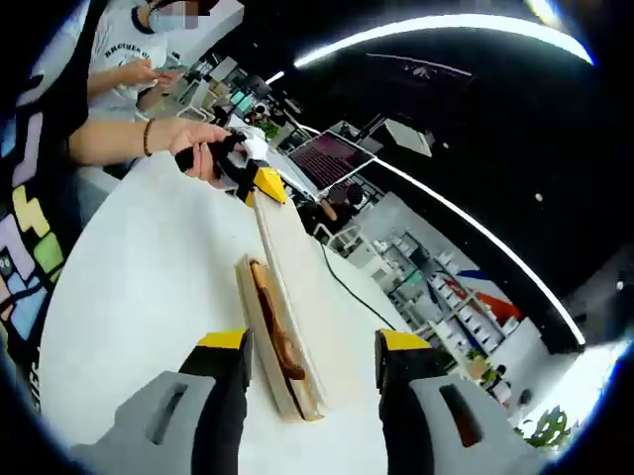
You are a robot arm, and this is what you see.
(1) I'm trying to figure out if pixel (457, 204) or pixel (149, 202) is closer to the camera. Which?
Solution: Pixel (149, 202)
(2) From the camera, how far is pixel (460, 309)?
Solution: Around 11.6 ft
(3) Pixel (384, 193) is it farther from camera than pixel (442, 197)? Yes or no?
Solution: Yes
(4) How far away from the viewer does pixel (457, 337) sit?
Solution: Around 6.8 ft
